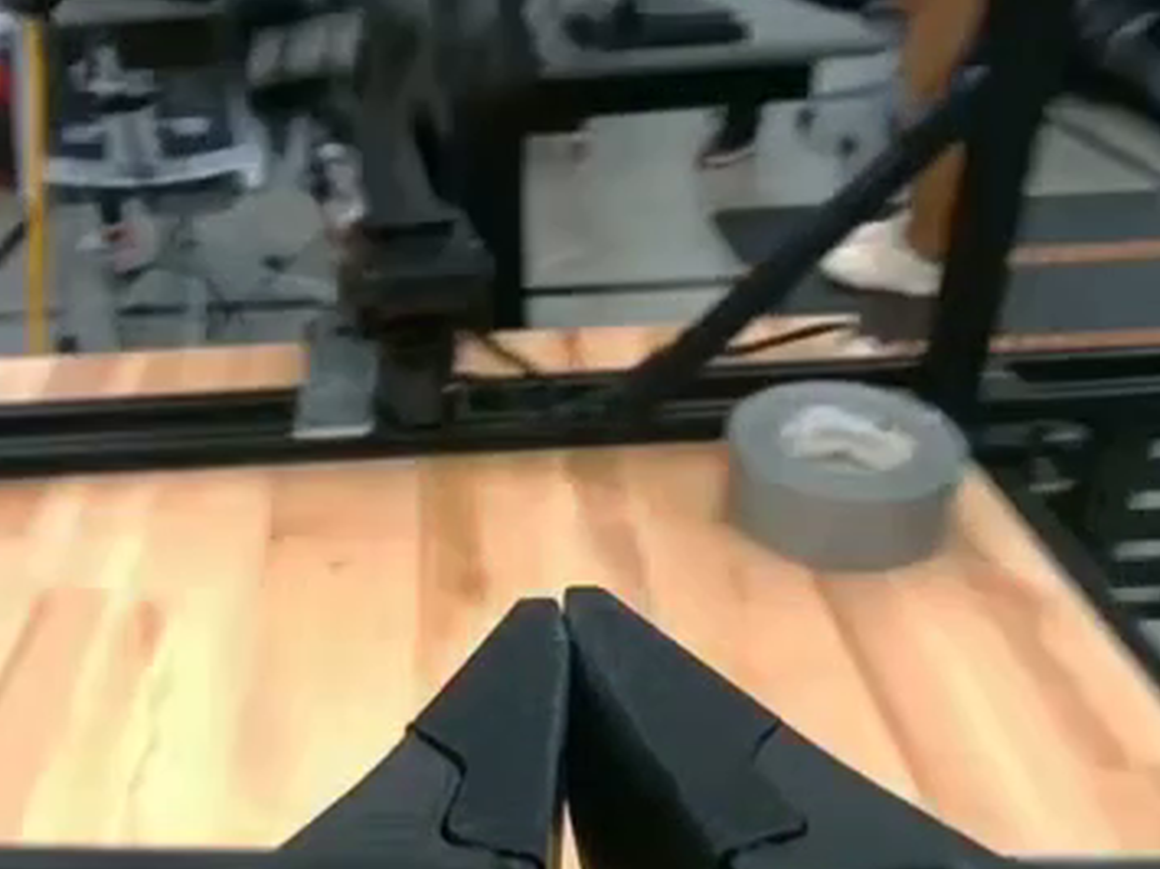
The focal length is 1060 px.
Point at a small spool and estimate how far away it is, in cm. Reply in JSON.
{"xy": [805, 491], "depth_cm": 59.3}
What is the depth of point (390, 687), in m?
0.540
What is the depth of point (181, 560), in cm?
63.6
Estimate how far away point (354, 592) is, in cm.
60.4
